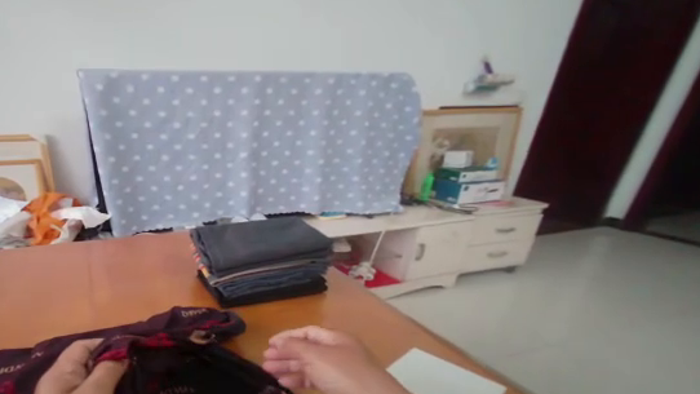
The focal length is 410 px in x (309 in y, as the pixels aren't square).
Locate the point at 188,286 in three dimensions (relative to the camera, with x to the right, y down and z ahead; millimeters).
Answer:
(-273, 208, 663)

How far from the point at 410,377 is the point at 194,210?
1.156 m

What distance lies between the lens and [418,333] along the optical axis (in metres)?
0.619

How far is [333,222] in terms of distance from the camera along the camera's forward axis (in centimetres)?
182.2

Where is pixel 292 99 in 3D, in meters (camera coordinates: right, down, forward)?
(-0.217, -0.470, 1.554)

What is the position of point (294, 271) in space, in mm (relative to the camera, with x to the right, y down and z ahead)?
(-86, 153, 646)

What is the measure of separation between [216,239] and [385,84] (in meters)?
1.382

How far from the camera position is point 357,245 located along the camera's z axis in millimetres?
2301

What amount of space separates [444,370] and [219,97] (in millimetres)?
1232

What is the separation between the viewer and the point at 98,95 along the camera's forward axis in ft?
3.645

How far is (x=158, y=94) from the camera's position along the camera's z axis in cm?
123.6

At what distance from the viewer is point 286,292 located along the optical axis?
673 mm

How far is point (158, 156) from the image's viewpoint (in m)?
1.302

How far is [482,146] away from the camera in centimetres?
243.8

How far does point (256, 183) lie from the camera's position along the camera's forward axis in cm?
158.7
